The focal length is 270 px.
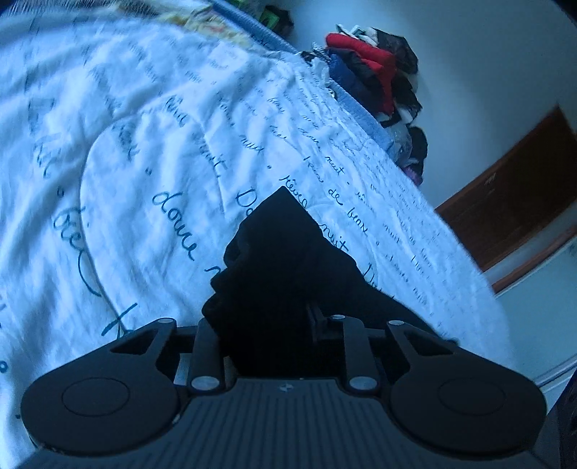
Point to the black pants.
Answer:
(285, 259)

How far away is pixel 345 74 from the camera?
4.737ft

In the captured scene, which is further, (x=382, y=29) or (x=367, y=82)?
(x=382, y=29)

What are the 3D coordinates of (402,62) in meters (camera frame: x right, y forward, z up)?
(0.834, 1.458, 1.281)

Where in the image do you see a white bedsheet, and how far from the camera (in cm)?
(151, 151), 17.6 cm

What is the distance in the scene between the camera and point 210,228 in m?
0.180

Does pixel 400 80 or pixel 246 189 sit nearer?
pixel 246 189

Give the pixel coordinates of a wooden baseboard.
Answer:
(532,263)

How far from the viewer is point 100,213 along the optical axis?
0.128 m

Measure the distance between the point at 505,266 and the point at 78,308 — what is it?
2.870 meters

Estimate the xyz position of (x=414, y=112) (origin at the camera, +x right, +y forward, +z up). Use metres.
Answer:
(1.075, 1.859, 1.083)

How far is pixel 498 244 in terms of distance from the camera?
2032 millimetres

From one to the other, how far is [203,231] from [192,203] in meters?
0.023

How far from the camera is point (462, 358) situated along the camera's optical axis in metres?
0.062

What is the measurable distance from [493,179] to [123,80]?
104.68 inches

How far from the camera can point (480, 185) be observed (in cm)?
193.1

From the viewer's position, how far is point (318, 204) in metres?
0.288

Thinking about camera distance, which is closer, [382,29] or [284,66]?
[284,66]

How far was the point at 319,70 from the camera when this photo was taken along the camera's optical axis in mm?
849

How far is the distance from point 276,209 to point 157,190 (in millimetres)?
91
